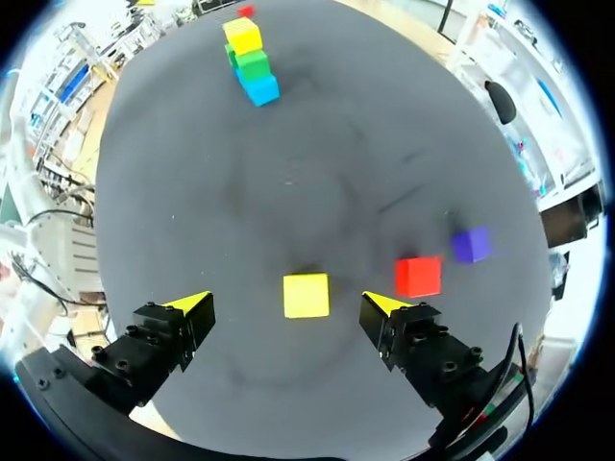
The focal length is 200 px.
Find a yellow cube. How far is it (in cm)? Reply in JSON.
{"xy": [306, 290], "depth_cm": 13.5}
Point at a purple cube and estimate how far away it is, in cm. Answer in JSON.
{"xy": [466, 254], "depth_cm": 13.5}
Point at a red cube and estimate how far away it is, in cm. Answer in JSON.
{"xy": [417, 274], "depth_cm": 12.9}
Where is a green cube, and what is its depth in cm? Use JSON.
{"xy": [253, 64], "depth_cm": 16.0}
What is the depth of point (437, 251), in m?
0.16
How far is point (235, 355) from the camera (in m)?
0.16
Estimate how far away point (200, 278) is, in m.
0.17
